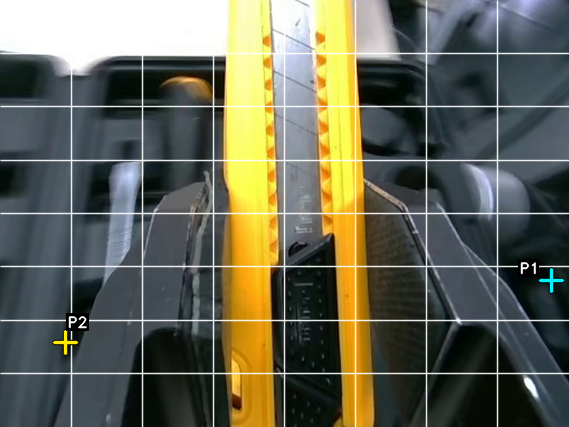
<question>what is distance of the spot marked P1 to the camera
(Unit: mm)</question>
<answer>312 millimetres</answer>
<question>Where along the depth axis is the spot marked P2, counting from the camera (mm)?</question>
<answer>150 millimetres</answer>
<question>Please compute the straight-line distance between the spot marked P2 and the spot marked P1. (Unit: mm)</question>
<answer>308 millimetres</answer>
